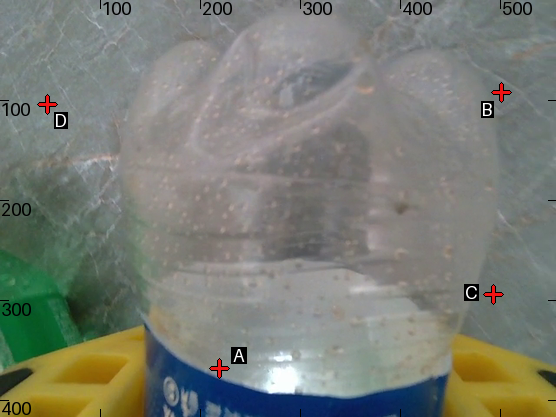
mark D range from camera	12.5 cm
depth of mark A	5.4 cm
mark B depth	8.7 cm
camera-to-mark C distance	8.9 cm
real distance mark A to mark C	7.5 cm
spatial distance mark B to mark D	14.9 cm
